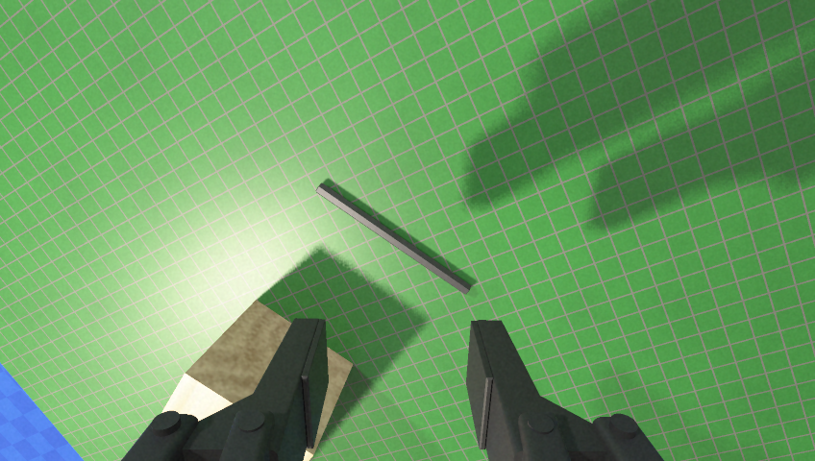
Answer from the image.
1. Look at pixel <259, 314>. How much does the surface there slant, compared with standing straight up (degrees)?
0
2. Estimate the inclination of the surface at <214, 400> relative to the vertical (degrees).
90
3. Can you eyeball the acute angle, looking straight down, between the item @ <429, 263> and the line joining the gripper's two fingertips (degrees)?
33
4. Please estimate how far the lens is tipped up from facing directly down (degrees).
22
